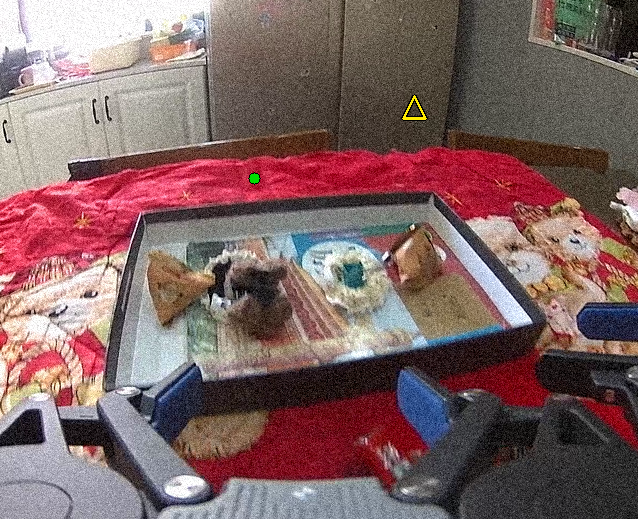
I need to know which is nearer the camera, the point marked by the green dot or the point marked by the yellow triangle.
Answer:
the point marked by the green dot
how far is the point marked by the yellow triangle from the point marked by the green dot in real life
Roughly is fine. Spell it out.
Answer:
forty-five inches
